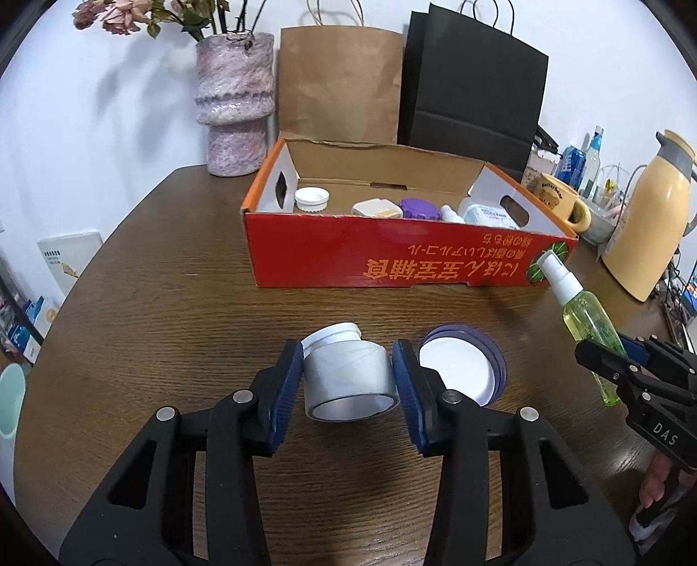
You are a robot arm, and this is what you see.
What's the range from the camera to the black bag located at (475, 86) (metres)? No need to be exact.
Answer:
0.32 m
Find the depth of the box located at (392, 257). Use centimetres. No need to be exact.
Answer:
20 cm
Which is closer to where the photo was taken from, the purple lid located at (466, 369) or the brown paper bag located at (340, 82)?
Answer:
the purple lid
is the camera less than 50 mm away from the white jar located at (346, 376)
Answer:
no
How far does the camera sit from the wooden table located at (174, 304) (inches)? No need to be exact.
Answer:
7 in
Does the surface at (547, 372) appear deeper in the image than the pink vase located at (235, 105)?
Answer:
no
